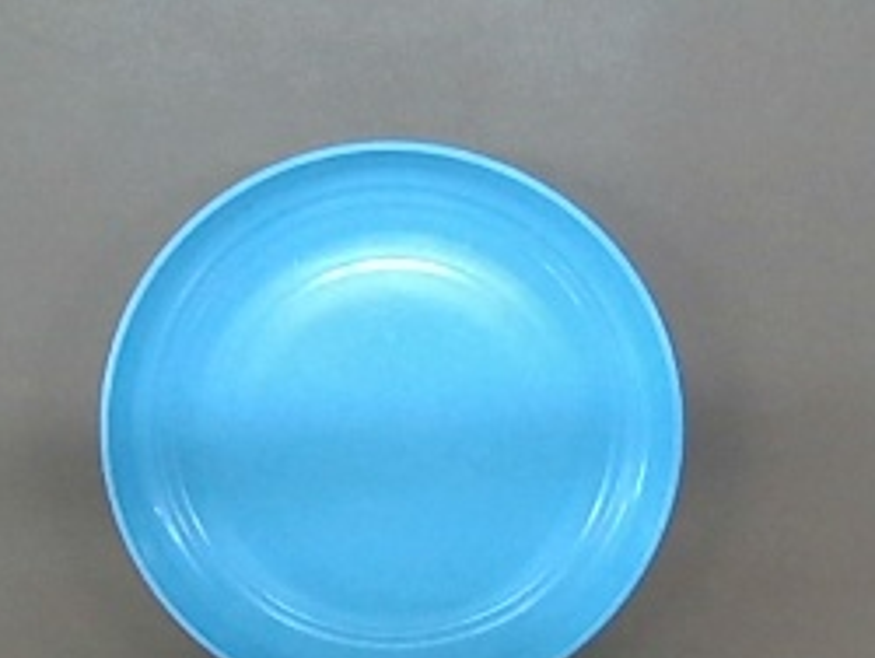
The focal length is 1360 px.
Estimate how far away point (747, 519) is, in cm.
49.5
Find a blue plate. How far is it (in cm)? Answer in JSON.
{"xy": [390, 411], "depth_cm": 47.3}
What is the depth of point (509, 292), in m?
0.465
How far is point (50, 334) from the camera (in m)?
0.467
